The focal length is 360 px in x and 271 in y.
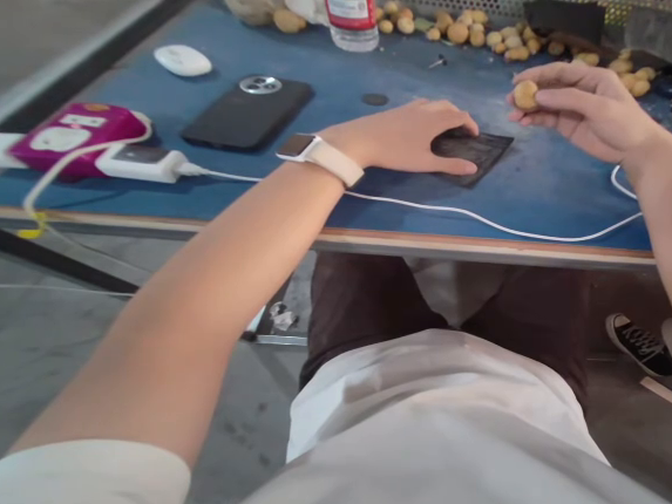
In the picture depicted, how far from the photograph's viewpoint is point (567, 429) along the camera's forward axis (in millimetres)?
321

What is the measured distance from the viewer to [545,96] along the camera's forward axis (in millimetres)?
280

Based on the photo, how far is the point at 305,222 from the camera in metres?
0.337

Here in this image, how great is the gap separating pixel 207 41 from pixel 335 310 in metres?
0.512

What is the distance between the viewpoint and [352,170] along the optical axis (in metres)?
0.339

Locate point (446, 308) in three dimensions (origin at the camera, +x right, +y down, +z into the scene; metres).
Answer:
(0.335, 0.239, 1.116)

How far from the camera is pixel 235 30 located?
0.611 metres

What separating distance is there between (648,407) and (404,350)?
91.5cm

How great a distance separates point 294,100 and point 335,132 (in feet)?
0.525

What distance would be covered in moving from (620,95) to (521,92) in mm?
86

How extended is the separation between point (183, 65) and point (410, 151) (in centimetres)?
31.9

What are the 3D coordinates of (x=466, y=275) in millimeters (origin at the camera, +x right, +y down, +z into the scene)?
(409, 99, 1133)

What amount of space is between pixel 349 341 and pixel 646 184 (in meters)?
0.445

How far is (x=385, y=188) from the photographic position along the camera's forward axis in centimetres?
38.1

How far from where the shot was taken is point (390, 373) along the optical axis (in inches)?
17.23

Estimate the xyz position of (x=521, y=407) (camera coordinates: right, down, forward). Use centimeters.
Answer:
(19.5, 23.0, 35.3)

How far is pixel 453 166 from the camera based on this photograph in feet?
1.191

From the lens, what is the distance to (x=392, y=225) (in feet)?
1.175
